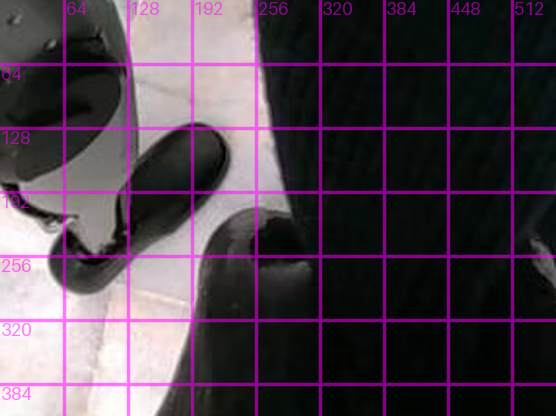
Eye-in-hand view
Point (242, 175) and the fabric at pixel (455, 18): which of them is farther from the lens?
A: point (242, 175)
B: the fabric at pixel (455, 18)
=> A
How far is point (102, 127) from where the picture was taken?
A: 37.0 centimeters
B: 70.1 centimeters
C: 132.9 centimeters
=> A
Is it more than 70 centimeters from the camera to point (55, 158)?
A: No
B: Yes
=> A
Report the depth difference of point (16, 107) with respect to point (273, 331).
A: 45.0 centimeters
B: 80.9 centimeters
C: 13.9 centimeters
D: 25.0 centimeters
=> D
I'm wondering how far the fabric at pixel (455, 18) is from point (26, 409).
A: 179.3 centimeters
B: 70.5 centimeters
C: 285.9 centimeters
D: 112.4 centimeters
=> B
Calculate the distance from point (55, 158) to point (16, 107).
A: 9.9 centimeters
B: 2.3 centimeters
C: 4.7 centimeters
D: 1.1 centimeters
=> C
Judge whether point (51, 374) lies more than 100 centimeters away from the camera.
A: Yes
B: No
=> B
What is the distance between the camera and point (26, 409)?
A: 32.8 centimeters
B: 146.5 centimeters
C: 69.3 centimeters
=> C
